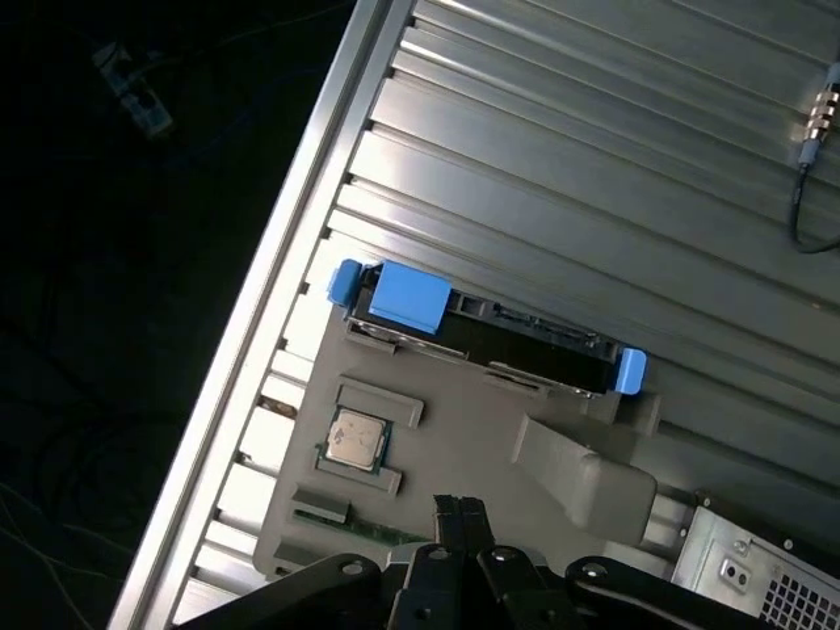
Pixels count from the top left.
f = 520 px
### Could a parallel gripper set to 2 cm close around the processor chip?
no

